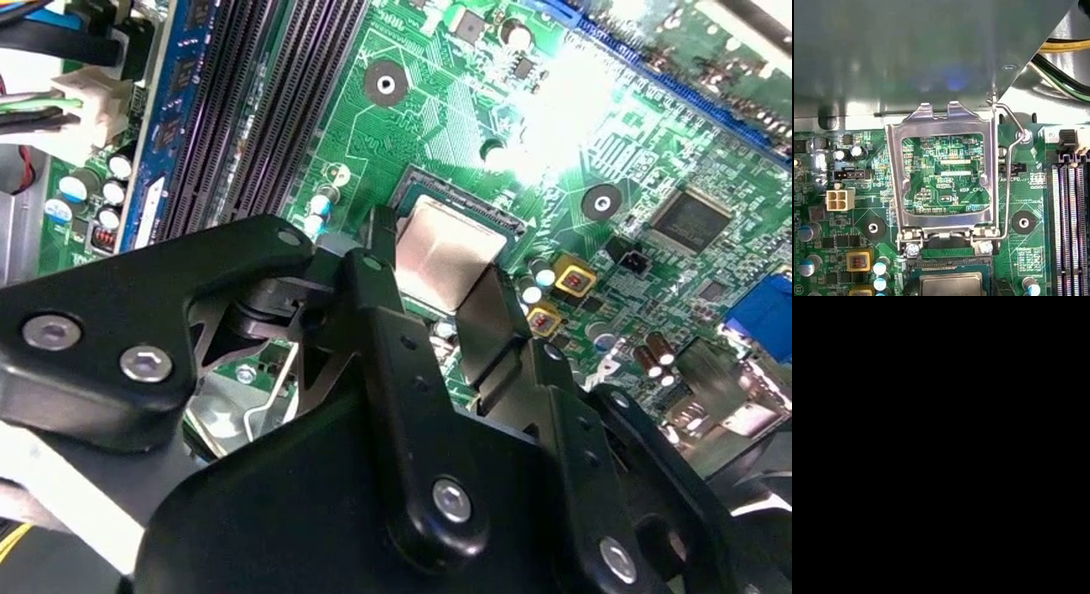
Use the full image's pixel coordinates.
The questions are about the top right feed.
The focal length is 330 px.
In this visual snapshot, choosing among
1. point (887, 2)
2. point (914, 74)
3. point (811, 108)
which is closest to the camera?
point (887, 2)

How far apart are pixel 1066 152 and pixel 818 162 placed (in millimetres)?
122

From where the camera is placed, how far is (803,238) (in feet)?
0.52

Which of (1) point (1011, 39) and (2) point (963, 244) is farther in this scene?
(2) point (963, 244)

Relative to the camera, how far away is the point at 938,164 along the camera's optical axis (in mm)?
169

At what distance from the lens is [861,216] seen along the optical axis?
168 millimetres

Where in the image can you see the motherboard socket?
[951,271]

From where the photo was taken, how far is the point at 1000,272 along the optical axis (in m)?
0.17

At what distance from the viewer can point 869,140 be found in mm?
170

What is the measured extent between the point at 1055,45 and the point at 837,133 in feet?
0.36

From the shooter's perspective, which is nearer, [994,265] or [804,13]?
[804,13]

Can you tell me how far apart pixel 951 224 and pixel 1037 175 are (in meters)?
0.05

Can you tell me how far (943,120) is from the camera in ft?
0.48

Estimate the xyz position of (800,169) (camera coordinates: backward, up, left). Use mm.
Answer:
(-169, -11, 72)

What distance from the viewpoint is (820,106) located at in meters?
0.15

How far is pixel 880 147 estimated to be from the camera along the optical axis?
170mm

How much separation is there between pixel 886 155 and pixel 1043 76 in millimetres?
87

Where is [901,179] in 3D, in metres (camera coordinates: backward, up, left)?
(-0.153, -0.014, 0.019)
